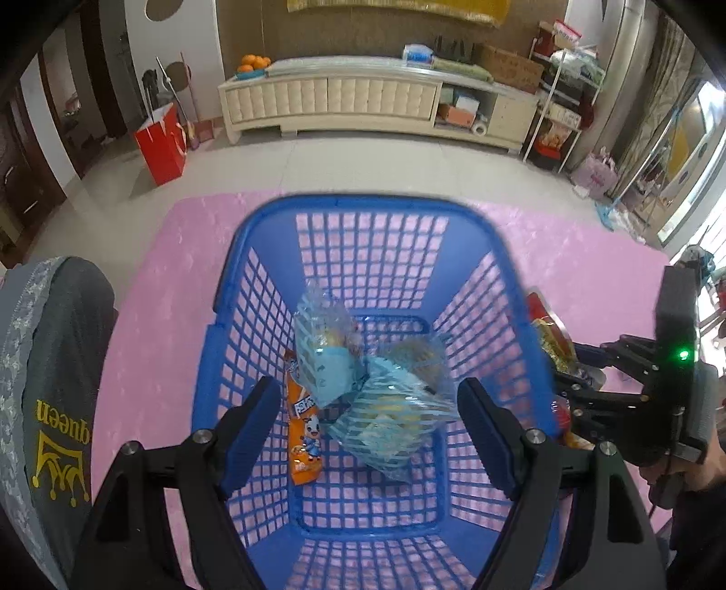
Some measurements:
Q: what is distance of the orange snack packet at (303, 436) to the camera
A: 7.4 inches
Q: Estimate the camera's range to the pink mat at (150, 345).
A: 9.3 inches
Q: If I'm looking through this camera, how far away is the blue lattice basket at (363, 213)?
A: 7.1 inches
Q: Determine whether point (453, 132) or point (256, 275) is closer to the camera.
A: point (256, 275)
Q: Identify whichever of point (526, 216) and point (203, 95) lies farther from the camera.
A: point (203, 95)
